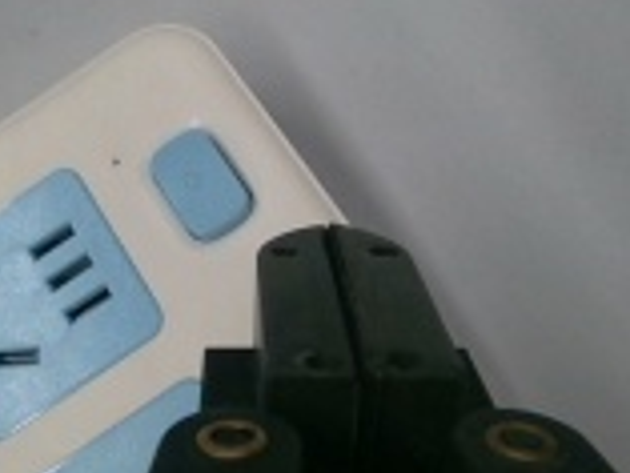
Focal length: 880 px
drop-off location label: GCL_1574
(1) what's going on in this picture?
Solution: a closed black gripper is held over a flat, pale grey surface, near the corner of a cream power strip with blue parts.
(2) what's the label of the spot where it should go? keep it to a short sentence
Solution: it should go to GCL_1574.
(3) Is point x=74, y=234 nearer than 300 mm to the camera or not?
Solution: Yes
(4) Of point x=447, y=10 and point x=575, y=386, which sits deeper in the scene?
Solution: Point x=447, y=10
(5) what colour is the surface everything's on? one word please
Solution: grey
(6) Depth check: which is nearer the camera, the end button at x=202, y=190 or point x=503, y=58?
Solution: The end button at x=202, y=190
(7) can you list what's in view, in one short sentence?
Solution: there's a cream and blue power strip with sockets and a button, plus a black gripper.
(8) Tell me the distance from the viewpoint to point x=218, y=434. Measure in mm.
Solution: 71 mm
